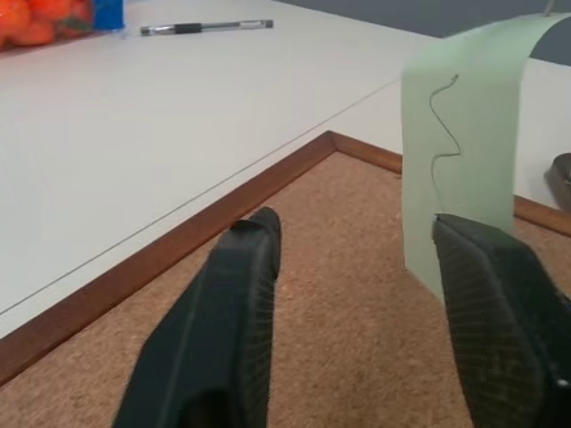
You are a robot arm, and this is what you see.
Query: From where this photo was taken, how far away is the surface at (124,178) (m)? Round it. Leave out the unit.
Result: 0.31
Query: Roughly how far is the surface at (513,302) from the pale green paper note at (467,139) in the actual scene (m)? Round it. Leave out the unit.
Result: 0.06
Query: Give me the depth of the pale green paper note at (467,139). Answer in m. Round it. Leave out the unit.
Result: 0.12
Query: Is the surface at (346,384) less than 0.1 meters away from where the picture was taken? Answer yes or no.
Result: No.
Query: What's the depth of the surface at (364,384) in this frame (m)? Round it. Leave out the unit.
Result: 0.18
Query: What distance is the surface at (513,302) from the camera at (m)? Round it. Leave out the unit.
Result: 0.07
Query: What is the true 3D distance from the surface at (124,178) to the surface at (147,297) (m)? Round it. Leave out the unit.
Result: 0.12
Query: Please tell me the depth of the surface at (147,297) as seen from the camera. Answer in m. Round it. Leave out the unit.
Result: 0.21
